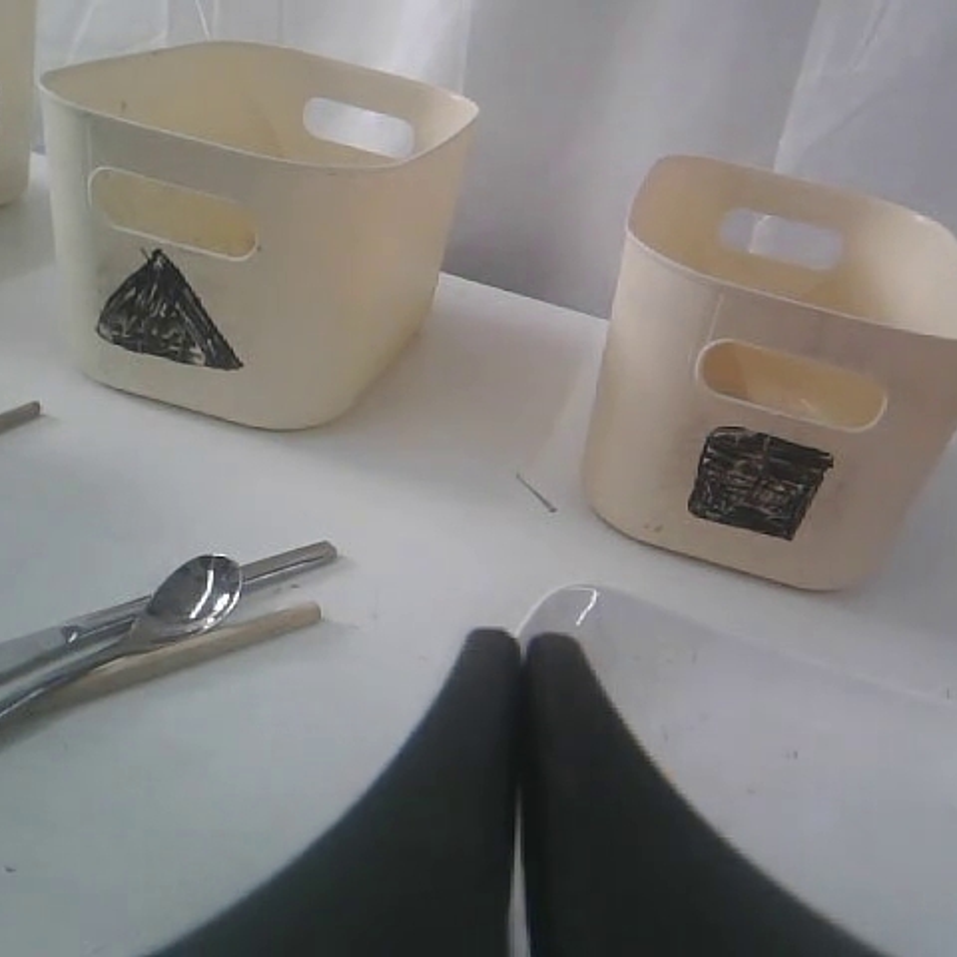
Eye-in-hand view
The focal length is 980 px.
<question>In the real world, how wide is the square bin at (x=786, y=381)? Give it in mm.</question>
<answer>Roughly 150 mm.</answer>
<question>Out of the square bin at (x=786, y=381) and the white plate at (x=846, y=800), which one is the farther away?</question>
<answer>The square bin is deeper.</answer>
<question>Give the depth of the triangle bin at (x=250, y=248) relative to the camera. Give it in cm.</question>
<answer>Its depth is about 47.6 cm.</answer>
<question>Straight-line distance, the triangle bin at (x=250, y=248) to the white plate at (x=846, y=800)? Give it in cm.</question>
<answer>My estimate is 35.6 cm.</answer>
